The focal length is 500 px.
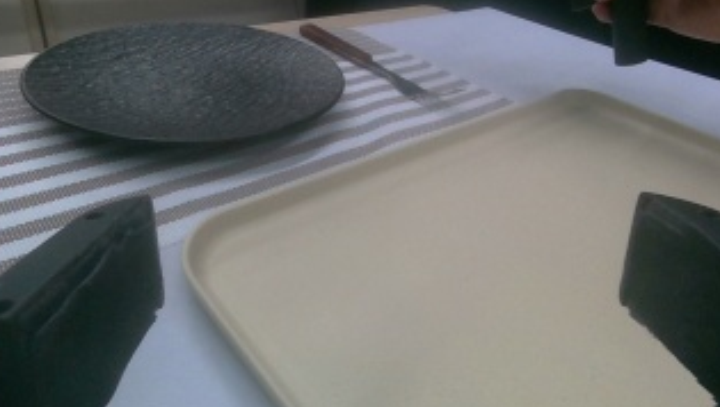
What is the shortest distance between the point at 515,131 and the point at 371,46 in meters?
0.193

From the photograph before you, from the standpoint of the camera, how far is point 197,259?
21.3 centimetres

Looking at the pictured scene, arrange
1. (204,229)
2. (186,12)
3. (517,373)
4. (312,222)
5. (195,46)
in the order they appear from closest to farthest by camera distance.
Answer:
(517,373) < (204,229) < (312,222) < (195,46) < (186,12)

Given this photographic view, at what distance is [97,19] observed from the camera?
1.375 m

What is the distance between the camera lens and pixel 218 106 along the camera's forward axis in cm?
33.1

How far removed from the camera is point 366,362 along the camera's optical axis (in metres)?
0.187

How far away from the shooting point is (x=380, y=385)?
0.590ft

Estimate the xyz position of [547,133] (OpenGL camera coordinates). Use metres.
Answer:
(0.138, 0.052, -0.370)

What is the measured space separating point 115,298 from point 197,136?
8.60 inches

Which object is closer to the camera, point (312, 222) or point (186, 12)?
point (312, 222)

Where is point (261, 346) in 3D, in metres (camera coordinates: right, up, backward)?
(-0.037, -0.053, -0.186)

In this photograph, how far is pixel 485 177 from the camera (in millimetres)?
308

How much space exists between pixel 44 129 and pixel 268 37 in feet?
0.635

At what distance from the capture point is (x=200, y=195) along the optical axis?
258mm

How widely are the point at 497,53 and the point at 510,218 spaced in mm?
305

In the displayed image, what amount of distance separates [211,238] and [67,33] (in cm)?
143.4

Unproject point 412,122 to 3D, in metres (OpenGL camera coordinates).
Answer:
(0.038, 0.060, -0.363)

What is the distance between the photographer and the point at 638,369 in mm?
203

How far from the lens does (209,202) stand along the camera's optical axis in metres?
0.254

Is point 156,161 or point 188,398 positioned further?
point 156,161

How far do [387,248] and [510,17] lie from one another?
53.7 cm

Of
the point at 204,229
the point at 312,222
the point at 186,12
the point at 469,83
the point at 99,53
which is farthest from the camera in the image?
the point at 186,12

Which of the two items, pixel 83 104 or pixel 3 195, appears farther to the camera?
pixel 83 104
